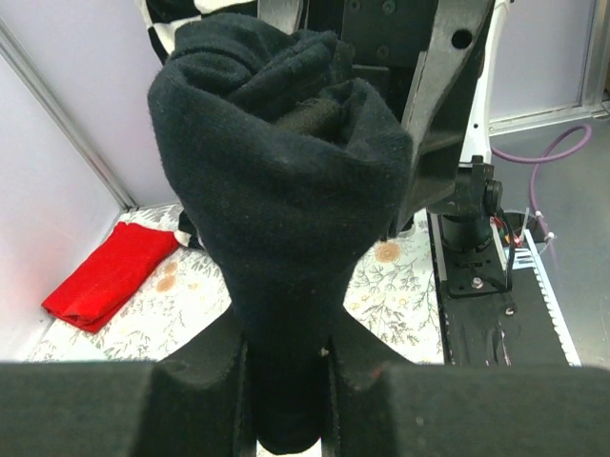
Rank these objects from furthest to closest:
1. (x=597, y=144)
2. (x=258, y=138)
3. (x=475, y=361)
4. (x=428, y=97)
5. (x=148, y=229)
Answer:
(x=148, y=229) → (x=597, y=144) → (x=475, y=361) → (x=428, y=97) → (x=258, y=138)

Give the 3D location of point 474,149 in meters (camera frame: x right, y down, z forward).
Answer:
(0.197, -0.091, 0.480)

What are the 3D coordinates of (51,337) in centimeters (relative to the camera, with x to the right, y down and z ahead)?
(-46.6, 20.1, 73.7)

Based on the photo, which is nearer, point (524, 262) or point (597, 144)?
point (524, 262)

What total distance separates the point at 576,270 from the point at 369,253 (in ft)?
0.895

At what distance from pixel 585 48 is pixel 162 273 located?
33.28 inches

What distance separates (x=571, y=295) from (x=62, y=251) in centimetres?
90.9

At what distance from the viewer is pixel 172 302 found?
2.314ft

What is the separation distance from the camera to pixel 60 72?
834 mm

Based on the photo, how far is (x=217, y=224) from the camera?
0.079m

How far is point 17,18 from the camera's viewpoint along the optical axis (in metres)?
0.766

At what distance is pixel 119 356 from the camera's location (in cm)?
65.1

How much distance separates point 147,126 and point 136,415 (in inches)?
37.81

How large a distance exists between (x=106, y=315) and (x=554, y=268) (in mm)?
707

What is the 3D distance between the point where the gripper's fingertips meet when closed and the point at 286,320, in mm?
60

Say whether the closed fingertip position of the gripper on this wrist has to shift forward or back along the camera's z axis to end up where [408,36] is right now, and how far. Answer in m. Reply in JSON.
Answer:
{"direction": "forward", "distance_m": 0.029}

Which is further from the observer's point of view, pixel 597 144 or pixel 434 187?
pixel 597 144

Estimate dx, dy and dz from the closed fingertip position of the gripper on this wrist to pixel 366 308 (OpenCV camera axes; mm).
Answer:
(91, 92, 424)

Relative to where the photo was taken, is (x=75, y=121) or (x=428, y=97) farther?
(x=75, y=121)

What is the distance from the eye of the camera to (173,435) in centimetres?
4.2

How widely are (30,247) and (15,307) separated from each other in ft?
0.387

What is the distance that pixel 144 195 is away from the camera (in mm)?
1036

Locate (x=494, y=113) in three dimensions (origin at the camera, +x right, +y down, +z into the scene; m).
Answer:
(0.363, -0.220, 0.791)

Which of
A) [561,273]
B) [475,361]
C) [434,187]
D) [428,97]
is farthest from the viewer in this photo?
[561,273]

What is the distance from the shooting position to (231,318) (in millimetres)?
102

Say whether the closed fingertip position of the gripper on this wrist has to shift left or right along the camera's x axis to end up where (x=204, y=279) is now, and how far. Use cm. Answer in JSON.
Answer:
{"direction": "left", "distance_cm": 17.4}

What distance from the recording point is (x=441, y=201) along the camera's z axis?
0.507 metres
